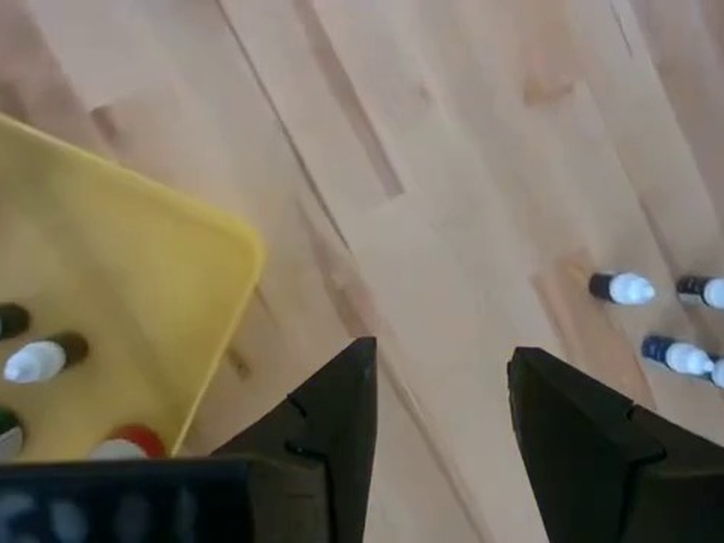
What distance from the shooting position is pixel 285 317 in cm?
27.9

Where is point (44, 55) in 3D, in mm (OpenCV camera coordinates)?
(-161, -110, 263)

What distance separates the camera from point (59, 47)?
263 millimetres

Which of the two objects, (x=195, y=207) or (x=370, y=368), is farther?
(x=195, y=207)

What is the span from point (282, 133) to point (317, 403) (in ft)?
0.739

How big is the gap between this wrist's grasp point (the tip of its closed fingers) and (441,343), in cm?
18.2

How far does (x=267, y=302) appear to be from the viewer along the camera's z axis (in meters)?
0.278

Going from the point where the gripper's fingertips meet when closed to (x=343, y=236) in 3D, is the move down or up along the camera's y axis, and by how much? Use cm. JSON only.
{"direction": "up", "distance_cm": 4.0}

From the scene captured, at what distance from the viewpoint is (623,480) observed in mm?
59

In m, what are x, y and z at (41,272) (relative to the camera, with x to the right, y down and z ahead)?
(-0.166, 0.000, 0.268)

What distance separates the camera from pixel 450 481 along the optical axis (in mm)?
291

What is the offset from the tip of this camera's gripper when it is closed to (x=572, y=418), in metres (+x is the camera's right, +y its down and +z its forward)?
(0.012, 0.003, -0.036)

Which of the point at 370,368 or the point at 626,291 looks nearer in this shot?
the point at 370,368

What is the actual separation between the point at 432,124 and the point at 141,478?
27.0 centimetres

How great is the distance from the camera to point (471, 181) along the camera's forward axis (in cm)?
28.4

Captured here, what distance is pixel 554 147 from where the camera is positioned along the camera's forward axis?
0.939 feet

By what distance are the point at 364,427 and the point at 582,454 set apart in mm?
35

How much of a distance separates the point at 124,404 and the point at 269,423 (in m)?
0.243

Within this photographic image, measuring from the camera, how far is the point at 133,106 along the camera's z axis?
0.268 metres

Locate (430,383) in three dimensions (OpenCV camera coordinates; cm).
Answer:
(4.1, 6.7, 28.8)

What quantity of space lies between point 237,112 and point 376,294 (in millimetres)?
126

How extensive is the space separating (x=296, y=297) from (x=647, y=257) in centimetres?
21.9

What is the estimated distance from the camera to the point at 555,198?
288 millimetres

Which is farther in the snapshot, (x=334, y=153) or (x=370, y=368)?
(x=334, y=153)

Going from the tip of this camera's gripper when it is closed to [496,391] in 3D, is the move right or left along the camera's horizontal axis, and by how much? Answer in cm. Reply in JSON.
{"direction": "right", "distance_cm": 6.3}
